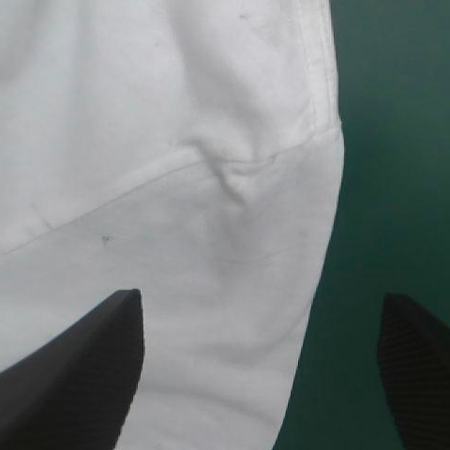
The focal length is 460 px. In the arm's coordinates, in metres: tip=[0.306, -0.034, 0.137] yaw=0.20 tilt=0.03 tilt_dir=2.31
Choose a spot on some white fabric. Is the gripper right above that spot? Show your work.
White fabric: at (150, 145)
Going straight down, the gripper lands at: (262, 231)
Error right in the image ≈ -0.042 m
Error up in the image ≈ 0.032 m
Image right, in the arm's axes = (cos(yaw), sin(yaw)) = (cos(0.20), sin(0.20)) = (0.980, 0.199)
Image up, in the arm's axes = (-sin(yaw), cos(yaw)) = (-0.199, 0.980)
Move = error right · image right + error up · image up = -0.042 · (0.980, 0.199) + 0.032 · (-0.199, 0.980) = (-0.048, 0.023) m
Goal = tip + move = (0.306, -0.034) + (-0.048, 0.023) = (0.258, -0.011) m
Length of the move = √((-0.048)² + 0.023²) = 0.053 m
Lined up (within 0.02 m)? 0.053 ≥ 0.02, so no
